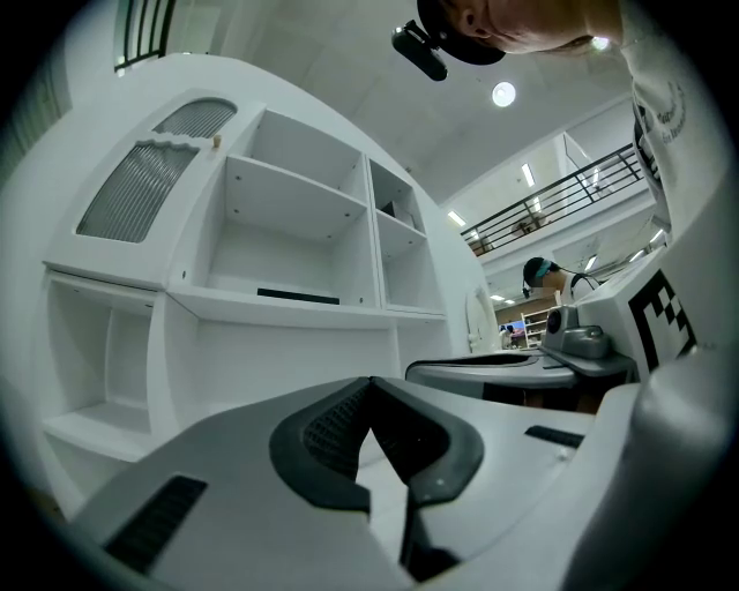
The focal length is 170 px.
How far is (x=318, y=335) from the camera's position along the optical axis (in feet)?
1.709

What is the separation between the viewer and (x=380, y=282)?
1.377ft

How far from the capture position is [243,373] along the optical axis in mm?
362

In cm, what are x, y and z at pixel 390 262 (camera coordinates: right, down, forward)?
(10.1, -14.5, 78.2)

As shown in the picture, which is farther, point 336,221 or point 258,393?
point 336,221

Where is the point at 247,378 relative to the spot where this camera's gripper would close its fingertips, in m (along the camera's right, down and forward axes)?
(-0.313, 0.158, 0.256)

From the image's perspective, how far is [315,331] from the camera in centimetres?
52.0

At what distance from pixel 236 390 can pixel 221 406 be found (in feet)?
0.184

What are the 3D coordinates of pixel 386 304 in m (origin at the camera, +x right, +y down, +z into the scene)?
(0.041, 0.023, 0.406)

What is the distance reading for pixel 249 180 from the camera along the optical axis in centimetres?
33.0

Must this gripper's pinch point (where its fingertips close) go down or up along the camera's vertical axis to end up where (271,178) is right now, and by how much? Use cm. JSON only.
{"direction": "up", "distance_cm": 33.0}

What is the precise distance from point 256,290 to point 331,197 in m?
0.332

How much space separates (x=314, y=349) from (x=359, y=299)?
0.684ft

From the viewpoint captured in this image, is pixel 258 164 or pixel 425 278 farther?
pixel 425 278

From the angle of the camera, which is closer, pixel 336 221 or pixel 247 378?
pixel 247 378

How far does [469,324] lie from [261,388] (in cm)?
130.2

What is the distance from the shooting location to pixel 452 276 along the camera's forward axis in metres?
1.272

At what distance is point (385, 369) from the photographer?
629 mm

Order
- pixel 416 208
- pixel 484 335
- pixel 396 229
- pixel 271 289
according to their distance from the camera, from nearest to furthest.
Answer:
1. pixel 271 289
2. pixel 396 229
3. pixel 416 208
4. pixel 484 335

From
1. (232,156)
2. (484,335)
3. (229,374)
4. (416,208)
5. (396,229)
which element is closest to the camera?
(232,156)

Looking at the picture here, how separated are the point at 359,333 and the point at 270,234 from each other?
1.495ft

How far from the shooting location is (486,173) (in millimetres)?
3160

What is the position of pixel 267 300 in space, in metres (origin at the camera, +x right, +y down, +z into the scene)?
(-0.161, 0.010, 0.255)

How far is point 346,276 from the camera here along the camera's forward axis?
0.542 m

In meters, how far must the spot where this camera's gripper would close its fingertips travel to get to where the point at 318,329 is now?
0.451

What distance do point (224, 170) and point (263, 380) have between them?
0.506m

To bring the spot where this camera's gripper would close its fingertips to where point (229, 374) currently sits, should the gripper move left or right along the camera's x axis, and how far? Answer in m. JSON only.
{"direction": "left", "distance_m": 0.351}
